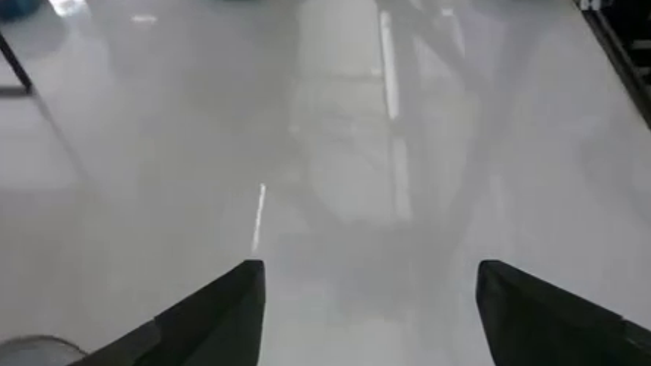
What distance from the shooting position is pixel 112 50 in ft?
1.471

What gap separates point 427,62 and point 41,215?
0.338m

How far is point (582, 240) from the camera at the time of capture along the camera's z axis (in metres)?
0.315

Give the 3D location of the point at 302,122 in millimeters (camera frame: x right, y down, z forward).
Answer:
(-18, -49, 387)

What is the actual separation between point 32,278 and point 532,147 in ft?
1.202

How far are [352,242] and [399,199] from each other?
0.050m

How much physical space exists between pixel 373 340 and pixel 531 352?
7.94 inches

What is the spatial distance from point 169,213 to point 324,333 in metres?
0.139

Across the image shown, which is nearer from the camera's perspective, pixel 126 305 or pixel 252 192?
pixel 126 305

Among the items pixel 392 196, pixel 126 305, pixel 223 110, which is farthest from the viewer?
pixel 223 110

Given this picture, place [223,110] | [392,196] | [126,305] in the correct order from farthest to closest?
[223,110] → [392,196] → [126,305]

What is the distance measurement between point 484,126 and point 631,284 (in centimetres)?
15.6

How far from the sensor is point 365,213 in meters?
0.331

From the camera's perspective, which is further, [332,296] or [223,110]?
[223,110]

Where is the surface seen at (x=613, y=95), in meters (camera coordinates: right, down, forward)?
(0.249, -0.075, 0.408)

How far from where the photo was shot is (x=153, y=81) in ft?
1.380

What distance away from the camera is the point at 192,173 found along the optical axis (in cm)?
35.3

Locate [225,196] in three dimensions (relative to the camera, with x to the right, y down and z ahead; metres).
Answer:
(-0.072, 0.010, 0.339)

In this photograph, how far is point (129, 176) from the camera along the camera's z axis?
1.153 feet

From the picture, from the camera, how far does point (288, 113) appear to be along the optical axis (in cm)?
39.4

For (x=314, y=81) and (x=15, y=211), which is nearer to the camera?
(x=15, y=211)

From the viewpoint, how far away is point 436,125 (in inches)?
15.20

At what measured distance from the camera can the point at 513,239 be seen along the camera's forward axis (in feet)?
1.037
